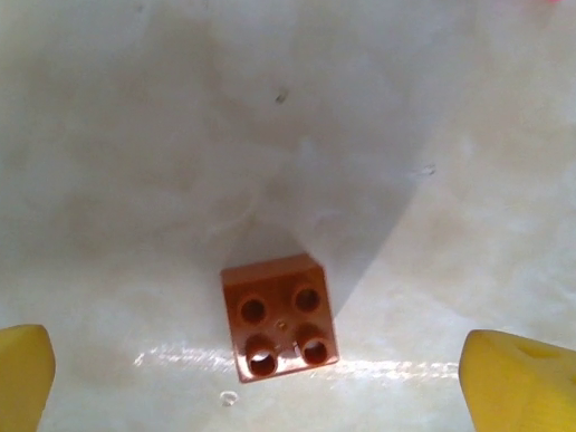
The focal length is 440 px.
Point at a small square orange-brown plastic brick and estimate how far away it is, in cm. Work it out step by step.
Location: (276, 298)
Endpoints: (230, 326), (330, 307)
Size in pixels = √((330 - 230)² + (326 - 307)²) = 102 px
True size ≈ 3.0 cm
Distance = focal length × true size / size in pixels = 440 × 3.0 / 102 = 12.9 cm
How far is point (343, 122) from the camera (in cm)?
15.0
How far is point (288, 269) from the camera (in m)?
0.134
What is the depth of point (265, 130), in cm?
14.7
